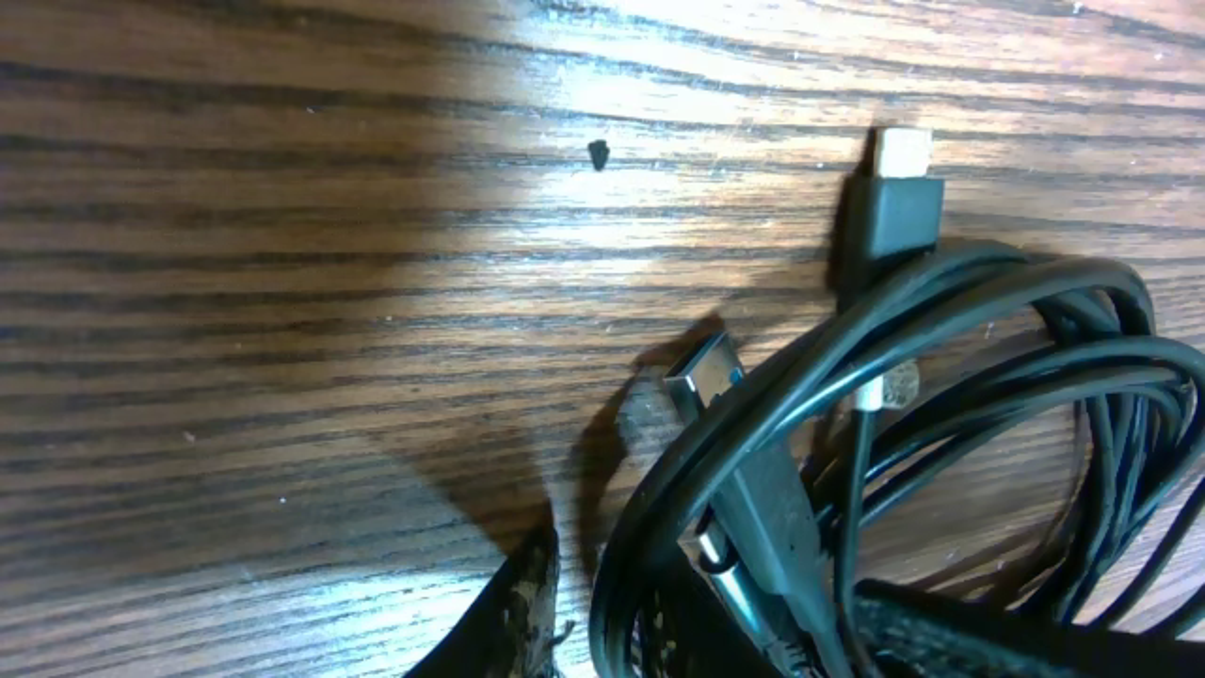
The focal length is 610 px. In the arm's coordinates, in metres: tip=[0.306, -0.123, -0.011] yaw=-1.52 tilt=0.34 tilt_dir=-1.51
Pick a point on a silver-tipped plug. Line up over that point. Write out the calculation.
Silver-tipped plug: pixel (904, 179)
Spot straight below the gripper: (598, 557)
Gap right in the image ≈ 0.041 m
Gap up in the image ≈ 0.056 m
Image right, in the arm's axes = (cos(yaw), sin(yaw)) = (cos(-1.52), sin(-1.52)) = (0.051, -0.999)
Image up, in the arm's axes = (-sin(yaw), cos(yaw)) = (0.999, 0.051)
Move = gap right × image right + gap up × image up = 0.041 × (0.051, -0.999) + 0.056 × (0.999, 0.051) = (0.058, -0.038) m
Goal = tip + move = (0.306, -0.123) + (0.058, -0.038) = (0.364, -0.161) m
Distance to move = √(0.058² + (-0.038)²) = 0.069 m
Lined up already (within 0.02 m)? 0.069 ≥ 0.02, so no
